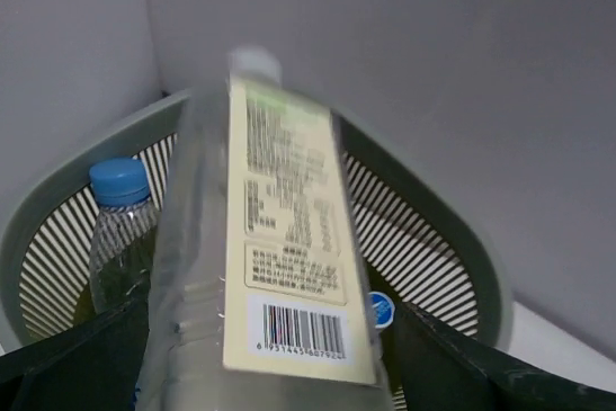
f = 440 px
How far do the arm's fingertips sit from the blue-capped bottle @ (118, 212)? 6.1 in.
